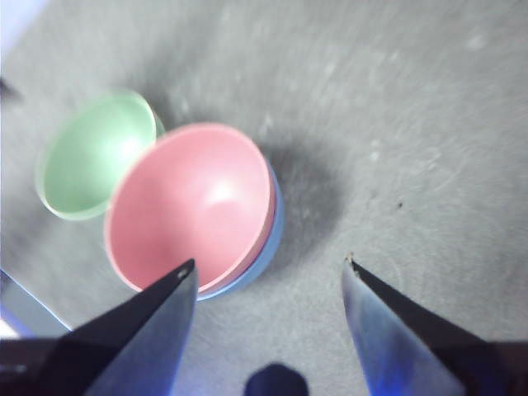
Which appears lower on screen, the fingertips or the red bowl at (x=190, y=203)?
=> the fingertips
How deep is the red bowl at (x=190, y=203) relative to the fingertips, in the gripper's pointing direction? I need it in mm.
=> 242 millimeters
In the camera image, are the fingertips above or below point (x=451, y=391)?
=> above
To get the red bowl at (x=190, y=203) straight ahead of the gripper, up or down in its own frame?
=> down
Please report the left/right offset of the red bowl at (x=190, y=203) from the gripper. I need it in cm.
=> left: 8.2 centimeters
